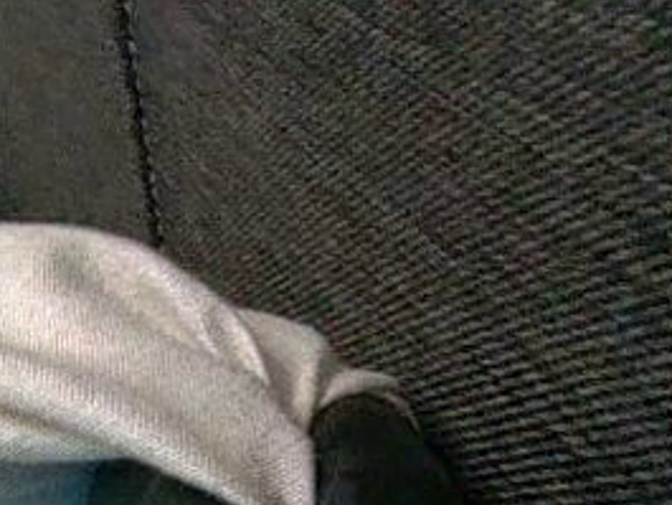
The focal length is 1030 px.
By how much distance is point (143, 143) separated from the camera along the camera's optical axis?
0.155 metres

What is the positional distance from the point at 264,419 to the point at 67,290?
0.023 metres

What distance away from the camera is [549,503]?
0.084 metres

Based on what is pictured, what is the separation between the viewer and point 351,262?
0.341 ft

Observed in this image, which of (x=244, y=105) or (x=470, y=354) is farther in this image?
(x=244, y=105)

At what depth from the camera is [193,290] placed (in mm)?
98

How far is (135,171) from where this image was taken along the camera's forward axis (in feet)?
0.522

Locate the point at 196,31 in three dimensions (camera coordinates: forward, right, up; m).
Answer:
(0.128, -0.017, 0.027)

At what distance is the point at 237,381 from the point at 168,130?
0.066 meters

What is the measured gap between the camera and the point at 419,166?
0.303 ft

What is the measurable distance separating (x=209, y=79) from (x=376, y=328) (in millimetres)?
44

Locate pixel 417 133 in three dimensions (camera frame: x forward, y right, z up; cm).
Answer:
(9.1, 0.7, 1.0)

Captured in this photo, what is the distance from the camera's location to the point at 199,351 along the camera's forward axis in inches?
3.44

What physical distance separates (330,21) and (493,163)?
0.025m

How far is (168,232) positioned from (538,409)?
7.8 cm

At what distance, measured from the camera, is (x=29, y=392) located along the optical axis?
0.259 feet

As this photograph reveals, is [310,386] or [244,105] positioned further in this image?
[244,105]

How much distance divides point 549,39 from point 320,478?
3.6 cm

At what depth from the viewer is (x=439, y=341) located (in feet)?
0.305

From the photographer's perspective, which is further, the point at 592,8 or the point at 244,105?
the point at 244,105

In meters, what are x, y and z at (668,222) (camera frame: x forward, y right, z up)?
(0.073, 0.022, 0.002)
